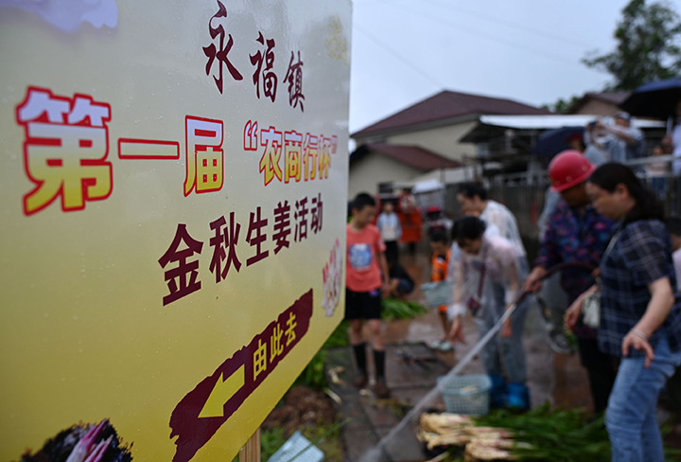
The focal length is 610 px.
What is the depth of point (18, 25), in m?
1.48
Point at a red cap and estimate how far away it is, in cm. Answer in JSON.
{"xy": [569, 169], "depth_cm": 376.7}
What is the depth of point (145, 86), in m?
1.65
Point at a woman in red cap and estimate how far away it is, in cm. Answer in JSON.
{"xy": [577, 247], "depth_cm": 393.2}
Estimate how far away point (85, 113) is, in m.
1.56
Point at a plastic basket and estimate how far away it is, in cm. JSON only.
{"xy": [466, 394], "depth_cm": 389.5}
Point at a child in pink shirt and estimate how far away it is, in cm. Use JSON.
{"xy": [366, 288], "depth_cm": 468.3}
